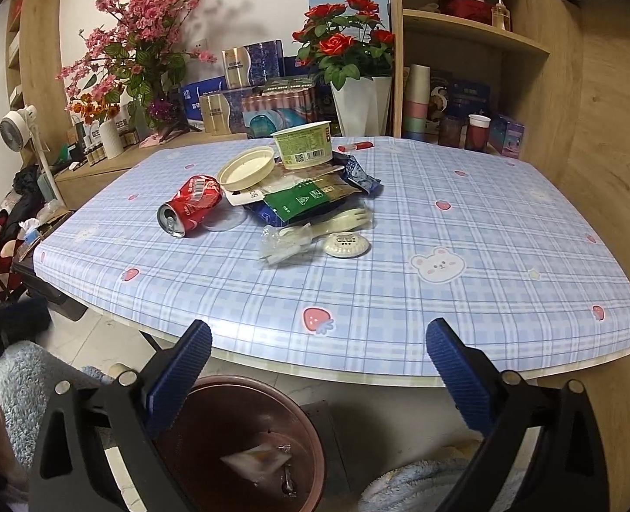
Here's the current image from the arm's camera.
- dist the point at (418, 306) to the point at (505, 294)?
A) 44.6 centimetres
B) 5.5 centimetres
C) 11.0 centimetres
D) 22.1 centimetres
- C
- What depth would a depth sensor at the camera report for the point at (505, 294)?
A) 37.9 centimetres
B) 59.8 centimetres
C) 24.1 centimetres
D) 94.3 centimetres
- C
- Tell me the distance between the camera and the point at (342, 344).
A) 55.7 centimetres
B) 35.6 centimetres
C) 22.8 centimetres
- C
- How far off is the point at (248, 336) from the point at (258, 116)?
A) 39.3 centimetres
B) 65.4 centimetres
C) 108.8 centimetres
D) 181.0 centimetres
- B
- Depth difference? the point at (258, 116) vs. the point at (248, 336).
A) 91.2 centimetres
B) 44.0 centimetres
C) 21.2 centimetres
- B
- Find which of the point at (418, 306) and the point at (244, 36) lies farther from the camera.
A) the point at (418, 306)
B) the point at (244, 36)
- B
